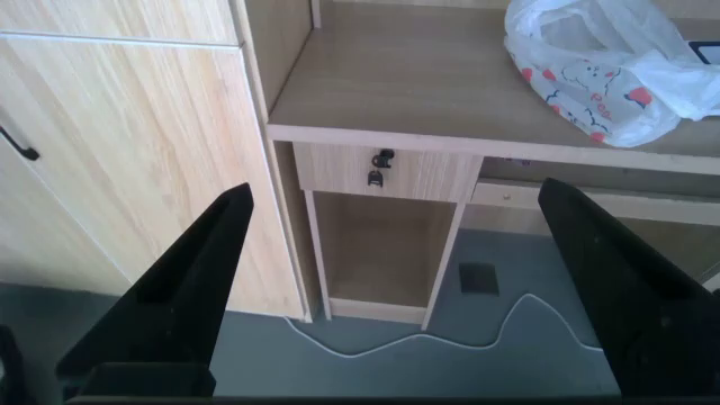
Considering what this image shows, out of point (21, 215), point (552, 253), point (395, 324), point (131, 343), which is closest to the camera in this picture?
point (131, 343)

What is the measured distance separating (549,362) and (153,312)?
1170 millimetres

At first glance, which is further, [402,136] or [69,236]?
[69,236]

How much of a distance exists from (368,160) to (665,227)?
72.8 centimetres

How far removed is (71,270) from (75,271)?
10 millimetres

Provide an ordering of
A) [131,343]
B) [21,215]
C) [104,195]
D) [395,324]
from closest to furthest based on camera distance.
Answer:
[131,343]
[104,195]
[21,215]
[395,324]

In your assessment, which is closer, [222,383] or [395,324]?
[222,383]

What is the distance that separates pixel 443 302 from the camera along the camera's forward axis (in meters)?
1.127

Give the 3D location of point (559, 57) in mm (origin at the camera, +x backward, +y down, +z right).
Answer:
(-546, -229, 293)

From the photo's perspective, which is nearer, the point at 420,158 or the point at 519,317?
the point at 420,158

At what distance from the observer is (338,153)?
581 mm

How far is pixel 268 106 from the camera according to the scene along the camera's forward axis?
21.58 inches

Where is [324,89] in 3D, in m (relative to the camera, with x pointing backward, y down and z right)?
(-0.603, -0.200, -0.059)

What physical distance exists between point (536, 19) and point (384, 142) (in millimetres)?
365

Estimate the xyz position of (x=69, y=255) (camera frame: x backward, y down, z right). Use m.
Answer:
(-0.885, 0.102, -0.695)

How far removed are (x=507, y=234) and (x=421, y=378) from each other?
0.578 meters

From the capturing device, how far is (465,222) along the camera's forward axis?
1.273 metres

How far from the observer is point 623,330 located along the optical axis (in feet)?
0.295

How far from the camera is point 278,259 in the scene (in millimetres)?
803

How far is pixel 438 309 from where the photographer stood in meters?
1.112

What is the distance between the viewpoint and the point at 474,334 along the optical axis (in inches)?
42.07

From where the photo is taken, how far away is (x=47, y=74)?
1.685 ft

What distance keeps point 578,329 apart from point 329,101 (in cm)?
99.1
